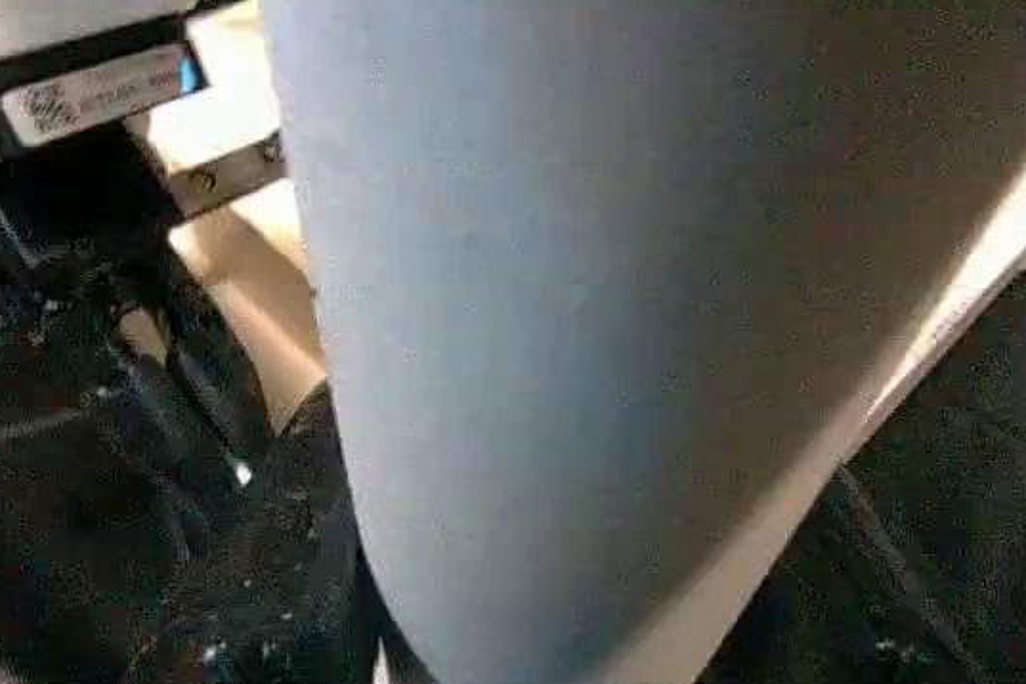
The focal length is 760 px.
(1) please estimate depth for the label
Tell me briefly.
Solution: Roughly 12.8 centimetres.
(2) What would a ruler say the label is, lengthwise? Tell me briefly.
Solution: close to 3.5 centimetres
